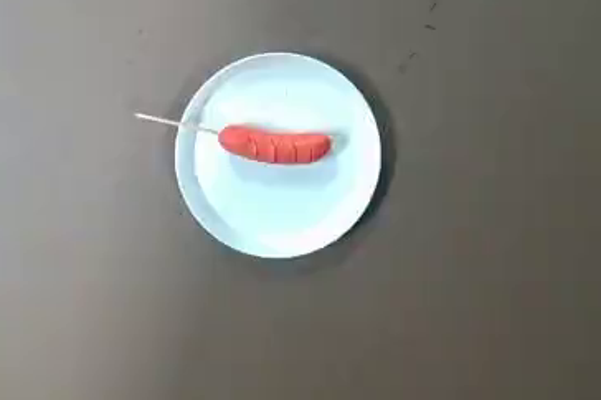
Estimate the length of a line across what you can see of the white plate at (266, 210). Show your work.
Actual span ≈ 18.3 cm
Edge pixels: (278, 53), (278, 257)
Span in the image = 257 - 53 = 204 px
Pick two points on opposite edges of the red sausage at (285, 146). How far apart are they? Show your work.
Actual span ≈ 9.7 cm
Edge pixels: (219, 140), (329, 151)
Span in the image = sqrt((329 - 219)^2 + (151 - 140)^2) = 111 px
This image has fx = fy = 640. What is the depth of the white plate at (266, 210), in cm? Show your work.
Distance from the camera = focal length * actual span / span in the image = 640 * 18.3 / 204 = 57.4 cm
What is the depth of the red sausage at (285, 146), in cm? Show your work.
Distance from the camera = focal length * actual span / span in the image = 640 * 9.7 / 111 = 55.9 cm
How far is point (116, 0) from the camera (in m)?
0.574
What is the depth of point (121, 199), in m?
0.604
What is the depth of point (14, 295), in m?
0.624
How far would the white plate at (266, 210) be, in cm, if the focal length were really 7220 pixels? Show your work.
Distance from the camera = focal length * actual span / span in the image = 7220 * 18.3 / 204 = 647.7 cm
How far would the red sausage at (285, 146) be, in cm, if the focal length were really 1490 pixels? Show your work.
Distance from the camera = focal length * actual span / span in the image = 1490 * 9.7 / 111 = 130.2 cm
